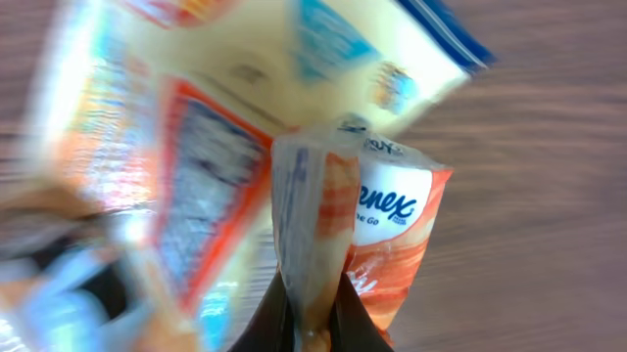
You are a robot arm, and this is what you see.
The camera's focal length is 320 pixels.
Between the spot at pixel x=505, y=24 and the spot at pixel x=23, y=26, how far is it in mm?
Approx. 193 mm.
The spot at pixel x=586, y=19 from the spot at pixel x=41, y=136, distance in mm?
Approx. 242 mm.
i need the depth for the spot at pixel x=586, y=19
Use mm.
Approx. 138 mm.
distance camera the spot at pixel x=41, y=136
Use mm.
Approx. 135 mm.
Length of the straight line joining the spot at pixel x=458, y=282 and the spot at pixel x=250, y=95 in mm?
Approx. 162 mm.
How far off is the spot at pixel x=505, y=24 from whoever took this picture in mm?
Approx. 136 mm.
